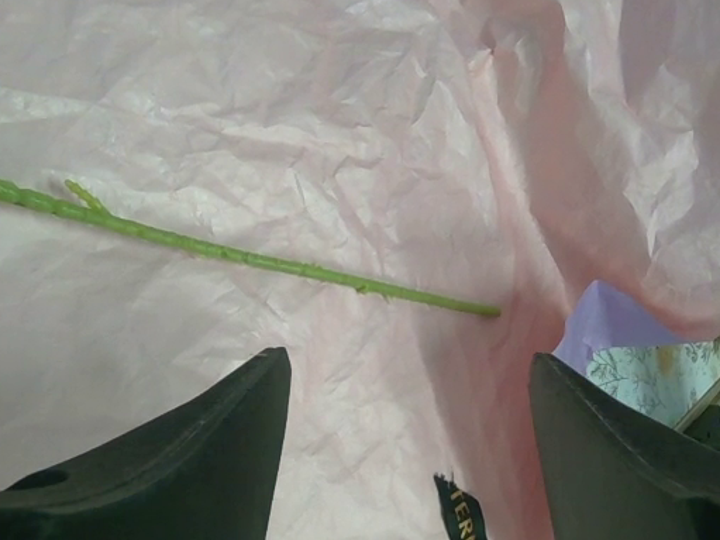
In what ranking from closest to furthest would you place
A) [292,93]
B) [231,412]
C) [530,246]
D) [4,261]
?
[231,412]
[4,261]
[292,93]
[530,246]

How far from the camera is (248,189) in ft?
0.789

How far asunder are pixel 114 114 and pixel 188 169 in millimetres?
29

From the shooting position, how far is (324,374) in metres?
0.253

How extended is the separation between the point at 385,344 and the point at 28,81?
0.549 ft

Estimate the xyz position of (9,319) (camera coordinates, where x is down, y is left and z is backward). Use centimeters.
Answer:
(1.4, 9.9, -18.1)

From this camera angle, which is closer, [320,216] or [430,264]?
[320,216]

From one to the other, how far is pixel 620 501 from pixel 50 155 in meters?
0.187

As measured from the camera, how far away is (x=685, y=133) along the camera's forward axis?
30.9 cm

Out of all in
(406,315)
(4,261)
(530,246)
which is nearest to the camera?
(4,261)

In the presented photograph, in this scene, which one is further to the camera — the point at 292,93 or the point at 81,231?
the point at 292,93

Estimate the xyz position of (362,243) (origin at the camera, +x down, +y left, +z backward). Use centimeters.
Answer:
(-1.2, -0.2, -27.5)

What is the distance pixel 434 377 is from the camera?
0.980 feet

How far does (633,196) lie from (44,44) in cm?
28.1

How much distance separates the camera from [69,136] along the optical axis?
0.657ft

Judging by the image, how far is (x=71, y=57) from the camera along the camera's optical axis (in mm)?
204

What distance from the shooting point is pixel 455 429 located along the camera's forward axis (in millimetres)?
305

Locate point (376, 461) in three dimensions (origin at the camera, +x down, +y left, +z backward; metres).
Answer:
(0.085, -0.008, -0.266)

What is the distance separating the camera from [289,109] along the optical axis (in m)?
0.258

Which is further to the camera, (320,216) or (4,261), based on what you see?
(320,216)

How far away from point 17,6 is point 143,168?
5.8 centimetres

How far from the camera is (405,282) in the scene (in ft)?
0.956

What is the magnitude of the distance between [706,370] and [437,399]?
0.410 meters
